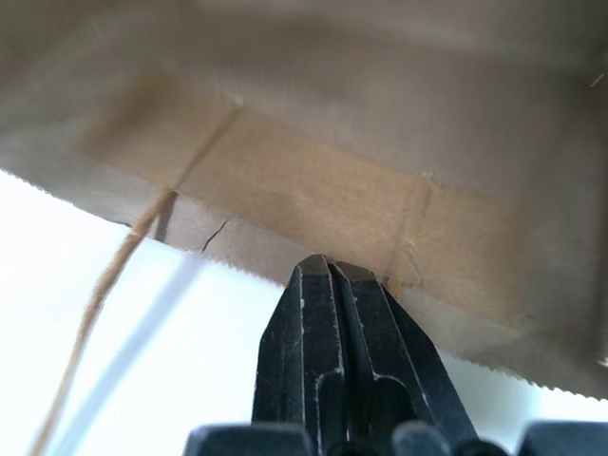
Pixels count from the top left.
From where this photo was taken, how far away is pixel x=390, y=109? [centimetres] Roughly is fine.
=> 14 cm
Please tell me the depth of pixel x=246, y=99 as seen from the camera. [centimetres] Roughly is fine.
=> 15 cm
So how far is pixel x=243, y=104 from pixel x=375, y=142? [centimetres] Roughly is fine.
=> 5 cm
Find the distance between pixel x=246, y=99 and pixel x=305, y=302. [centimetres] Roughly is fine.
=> 10 cm
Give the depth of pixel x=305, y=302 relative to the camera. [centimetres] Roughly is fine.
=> 7 cm
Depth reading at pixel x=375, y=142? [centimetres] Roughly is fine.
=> 14 cm
